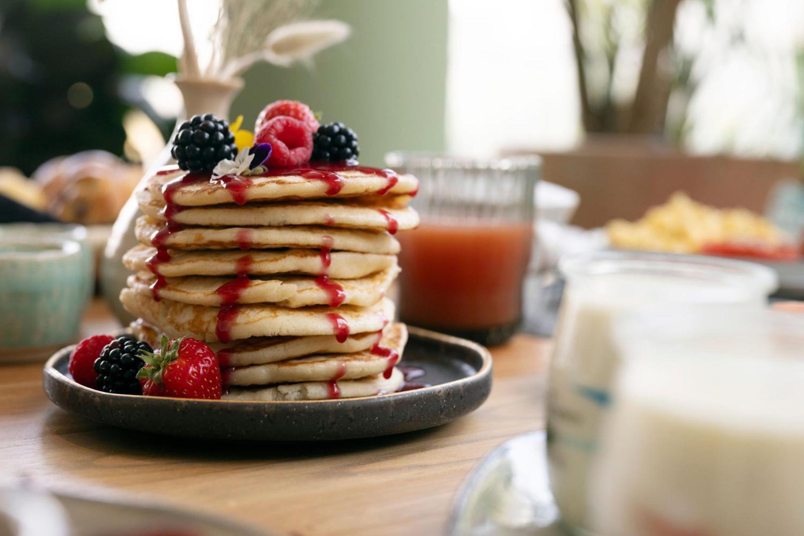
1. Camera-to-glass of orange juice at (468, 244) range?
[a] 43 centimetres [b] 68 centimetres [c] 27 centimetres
b
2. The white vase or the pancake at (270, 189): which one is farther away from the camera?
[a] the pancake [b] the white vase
b
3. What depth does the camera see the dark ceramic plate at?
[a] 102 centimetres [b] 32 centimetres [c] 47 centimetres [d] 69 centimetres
c
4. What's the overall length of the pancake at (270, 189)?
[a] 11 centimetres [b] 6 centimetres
a
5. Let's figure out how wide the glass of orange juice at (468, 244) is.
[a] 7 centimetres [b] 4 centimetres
a
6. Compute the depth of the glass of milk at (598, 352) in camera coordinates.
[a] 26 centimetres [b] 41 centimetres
b
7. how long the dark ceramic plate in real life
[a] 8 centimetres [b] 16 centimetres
b
